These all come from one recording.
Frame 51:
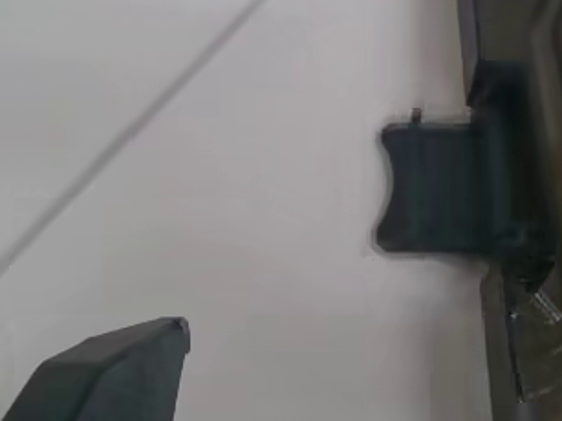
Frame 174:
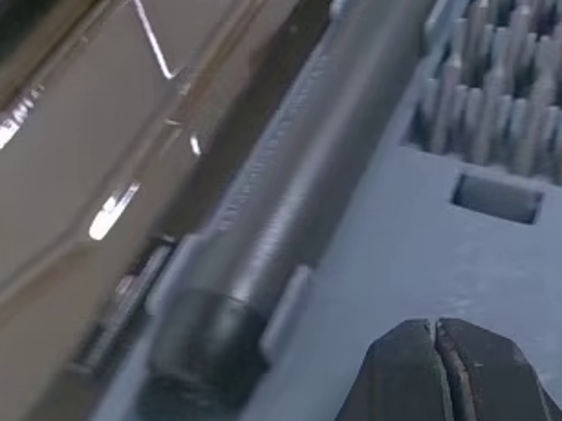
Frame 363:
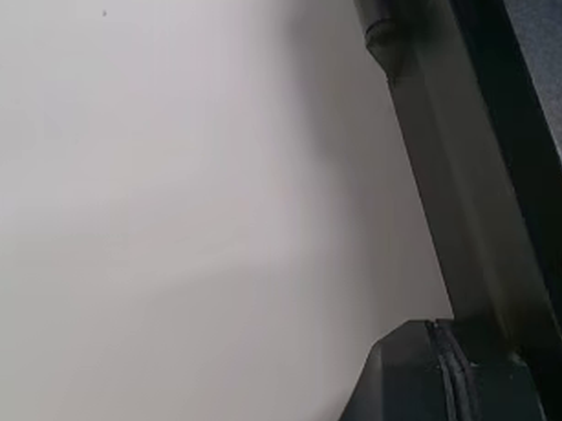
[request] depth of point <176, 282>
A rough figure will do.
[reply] 4 inches
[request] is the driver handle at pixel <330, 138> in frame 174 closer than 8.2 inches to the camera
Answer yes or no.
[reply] yes
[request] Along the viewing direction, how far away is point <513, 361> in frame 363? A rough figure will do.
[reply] 3 inches
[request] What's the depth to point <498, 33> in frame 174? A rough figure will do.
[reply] 5 inches
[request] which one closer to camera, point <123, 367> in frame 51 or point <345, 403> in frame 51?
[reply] point <123, 367> in frame 51
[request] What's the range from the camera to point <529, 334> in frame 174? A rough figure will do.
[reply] 4 inches
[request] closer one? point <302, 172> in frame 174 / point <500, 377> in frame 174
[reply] point <500, 377> in frame 174
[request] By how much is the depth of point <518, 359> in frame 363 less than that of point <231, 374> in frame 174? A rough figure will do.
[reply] 1 inch
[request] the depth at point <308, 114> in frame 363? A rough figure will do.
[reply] 5 inches
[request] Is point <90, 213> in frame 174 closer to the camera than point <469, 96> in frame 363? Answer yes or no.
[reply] no
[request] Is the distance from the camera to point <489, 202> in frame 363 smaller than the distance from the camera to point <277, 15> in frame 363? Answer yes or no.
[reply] yes
